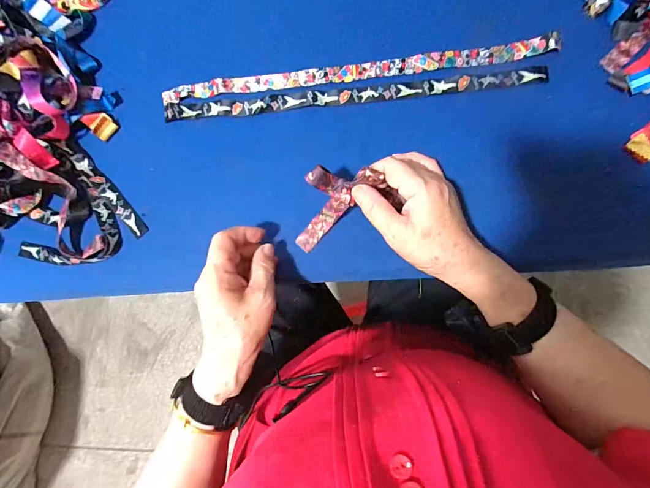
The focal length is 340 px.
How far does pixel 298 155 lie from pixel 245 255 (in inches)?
5.27

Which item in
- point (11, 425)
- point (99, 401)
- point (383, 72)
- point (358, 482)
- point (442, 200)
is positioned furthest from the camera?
point (99, 401)

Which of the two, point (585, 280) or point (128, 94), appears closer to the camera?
point (128, 94)

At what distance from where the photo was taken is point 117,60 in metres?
0.439

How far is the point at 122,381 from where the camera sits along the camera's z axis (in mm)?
1192

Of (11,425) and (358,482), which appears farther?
(11,425)

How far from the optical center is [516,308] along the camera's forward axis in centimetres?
30.7

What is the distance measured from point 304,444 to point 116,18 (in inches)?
21.30

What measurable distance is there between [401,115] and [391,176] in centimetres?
11.0

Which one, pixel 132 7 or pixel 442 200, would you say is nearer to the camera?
pixel 442 200

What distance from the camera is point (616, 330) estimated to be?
1012mm

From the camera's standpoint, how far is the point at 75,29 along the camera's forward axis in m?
0.434

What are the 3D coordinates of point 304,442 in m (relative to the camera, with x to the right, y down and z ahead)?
(-0.013, 0.122, 0.211)

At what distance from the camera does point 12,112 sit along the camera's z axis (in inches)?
15.67

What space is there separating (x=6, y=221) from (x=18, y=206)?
0.032m

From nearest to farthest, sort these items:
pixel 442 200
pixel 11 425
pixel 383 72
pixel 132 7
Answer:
1. pixel 442 200
2. pixel 383 72
3. pixel 132 7
4. pixel 11 425

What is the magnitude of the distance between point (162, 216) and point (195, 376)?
0.197 m

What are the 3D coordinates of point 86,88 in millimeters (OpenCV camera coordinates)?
(-295, -193, 425)

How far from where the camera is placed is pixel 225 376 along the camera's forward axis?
0.309m

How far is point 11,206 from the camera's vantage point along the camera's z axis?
1.348 feet

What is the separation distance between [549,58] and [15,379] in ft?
4.815

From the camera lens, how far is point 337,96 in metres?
0.394

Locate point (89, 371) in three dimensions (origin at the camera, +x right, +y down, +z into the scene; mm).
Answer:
(-826, 447, 1199)
